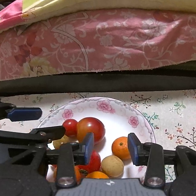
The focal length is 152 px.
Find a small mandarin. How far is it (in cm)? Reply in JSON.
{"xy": [121, 148], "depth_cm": 18.0}
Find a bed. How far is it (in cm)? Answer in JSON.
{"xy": [108, 45], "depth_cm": 24.5}
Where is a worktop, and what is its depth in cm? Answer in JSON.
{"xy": [190, 118], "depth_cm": 22.8}
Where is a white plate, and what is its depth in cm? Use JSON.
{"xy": [108, 106], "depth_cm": 24.3}
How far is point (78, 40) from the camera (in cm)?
25.0
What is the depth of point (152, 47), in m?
0.227
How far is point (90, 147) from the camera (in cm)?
11.5
